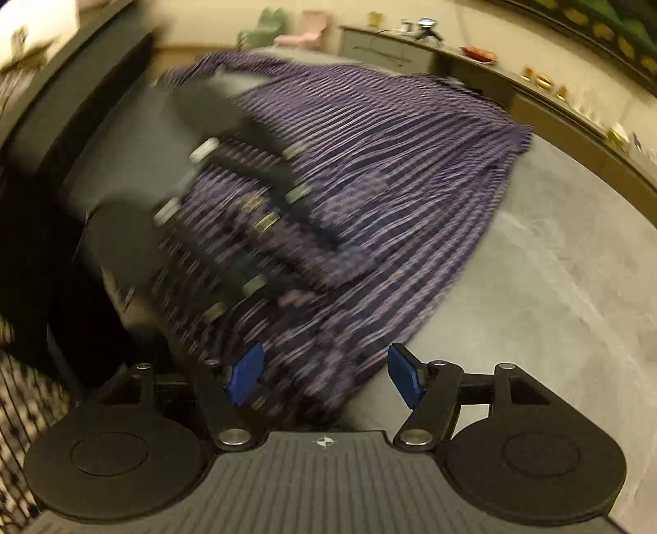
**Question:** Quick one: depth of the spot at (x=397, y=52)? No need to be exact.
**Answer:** 143 cm

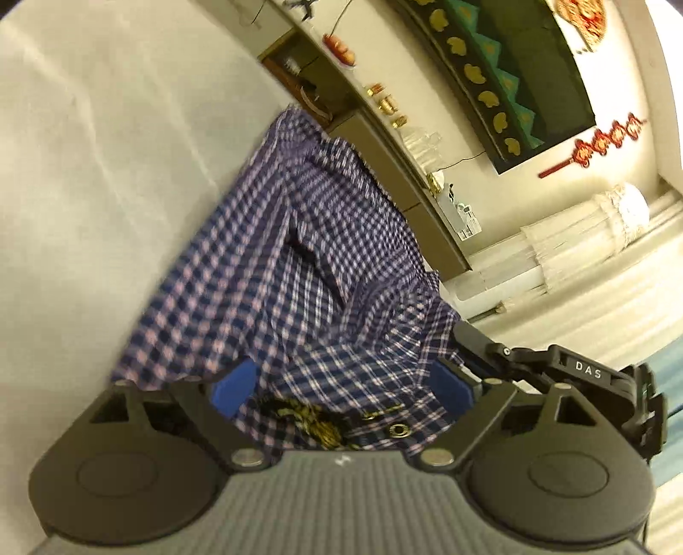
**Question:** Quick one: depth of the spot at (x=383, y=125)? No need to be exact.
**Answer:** 137 cm

